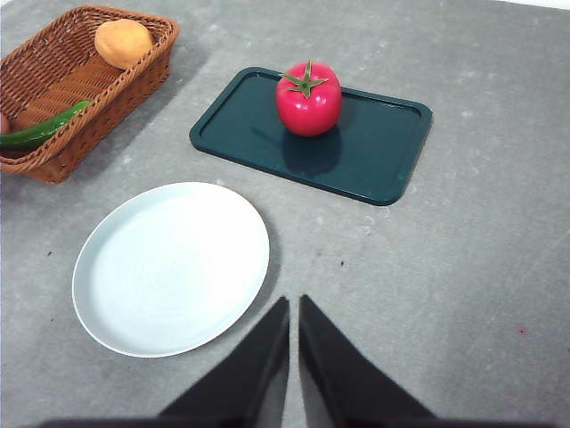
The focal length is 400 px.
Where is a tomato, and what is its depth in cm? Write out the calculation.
Position in the image: (307, 94)
Opposite edges: (309, 61), (309, 135)
Apparent span = 135 − 61 = 74 px
True span ≈ 8.0 cm
Distance from the camera = focal length × true span / apparent span = 400 × 8.0 / 74 = 43.2 cm
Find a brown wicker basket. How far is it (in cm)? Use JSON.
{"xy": [56, 70], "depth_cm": 57.4}
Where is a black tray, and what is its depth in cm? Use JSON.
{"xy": [362, 160], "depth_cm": 45.3}
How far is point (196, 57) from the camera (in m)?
0.602
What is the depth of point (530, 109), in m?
0.486
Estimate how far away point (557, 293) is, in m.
0.352
